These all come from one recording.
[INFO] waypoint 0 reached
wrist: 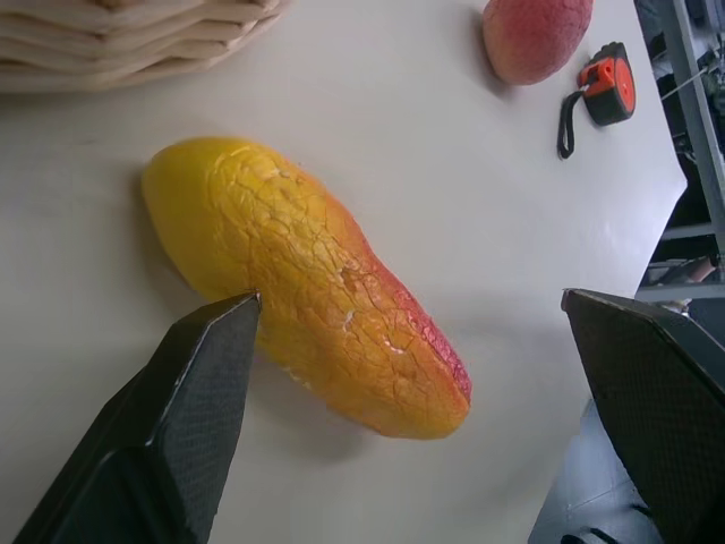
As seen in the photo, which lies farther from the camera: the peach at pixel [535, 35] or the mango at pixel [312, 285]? the peach
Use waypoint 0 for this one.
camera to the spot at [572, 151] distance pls 31.5 cm
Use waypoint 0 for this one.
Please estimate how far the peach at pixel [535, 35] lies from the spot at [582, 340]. 22.6 cm
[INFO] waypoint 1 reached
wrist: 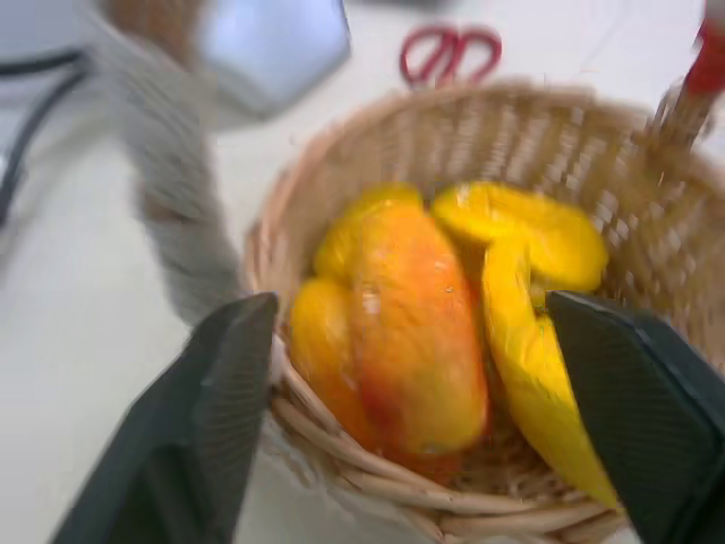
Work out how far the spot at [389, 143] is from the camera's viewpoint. 25.4 cm
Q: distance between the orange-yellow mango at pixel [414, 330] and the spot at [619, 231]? 13.8 cm
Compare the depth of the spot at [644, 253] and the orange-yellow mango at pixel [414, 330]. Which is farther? the spot at [644, 253]
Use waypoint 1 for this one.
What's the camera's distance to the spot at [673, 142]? 19.0 cm
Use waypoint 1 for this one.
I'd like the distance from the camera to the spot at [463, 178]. 27.3 cm
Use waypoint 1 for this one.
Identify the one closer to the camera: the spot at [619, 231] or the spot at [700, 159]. the spot at [700, 159]
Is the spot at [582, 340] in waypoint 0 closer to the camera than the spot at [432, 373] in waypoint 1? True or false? true
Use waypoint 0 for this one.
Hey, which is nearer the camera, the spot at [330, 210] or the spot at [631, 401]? the spot at [631, 401]
